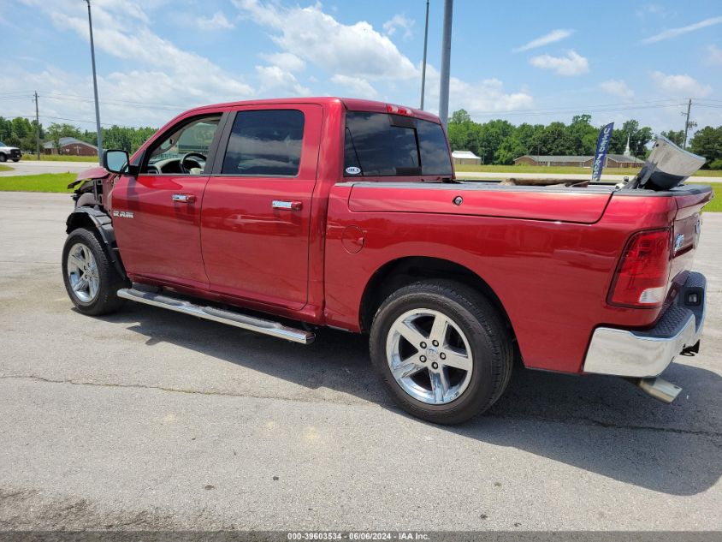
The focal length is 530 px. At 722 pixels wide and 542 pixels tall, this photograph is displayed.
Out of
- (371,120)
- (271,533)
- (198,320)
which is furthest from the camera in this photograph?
(198,320)

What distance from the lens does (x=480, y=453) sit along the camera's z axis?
291cm

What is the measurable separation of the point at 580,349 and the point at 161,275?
3441mm

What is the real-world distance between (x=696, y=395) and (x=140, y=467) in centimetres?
359

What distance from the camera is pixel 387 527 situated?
2.30m

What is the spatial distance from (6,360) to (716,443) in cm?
493

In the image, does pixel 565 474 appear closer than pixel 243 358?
Yes

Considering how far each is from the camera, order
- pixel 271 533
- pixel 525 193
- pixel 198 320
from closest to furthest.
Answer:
pixel 271 533
pixel 525 193
pixel 198 320

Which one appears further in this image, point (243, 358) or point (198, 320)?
point (198, 320)

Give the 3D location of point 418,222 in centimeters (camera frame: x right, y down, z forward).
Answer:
(33, -28, 304)

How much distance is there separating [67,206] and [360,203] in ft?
49.3

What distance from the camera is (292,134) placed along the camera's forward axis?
3712mm

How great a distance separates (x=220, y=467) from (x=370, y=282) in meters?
1.39

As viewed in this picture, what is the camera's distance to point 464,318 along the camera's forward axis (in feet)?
9.65

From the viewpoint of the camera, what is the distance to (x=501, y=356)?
290 cm

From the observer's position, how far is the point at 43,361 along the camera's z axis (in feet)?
13.4

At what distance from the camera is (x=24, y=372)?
3879 mm

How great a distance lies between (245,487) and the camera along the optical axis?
2.56 metres

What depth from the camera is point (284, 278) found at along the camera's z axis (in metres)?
3.69

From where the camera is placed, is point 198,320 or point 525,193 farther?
point 198,320

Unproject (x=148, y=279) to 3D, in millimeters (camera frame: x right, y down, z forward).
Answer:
(-1913, 77, 4737)

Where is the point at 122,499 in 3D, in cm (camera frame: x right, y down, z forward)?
(-111, 106, 245)

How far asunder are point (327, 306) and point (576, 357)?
161 cm
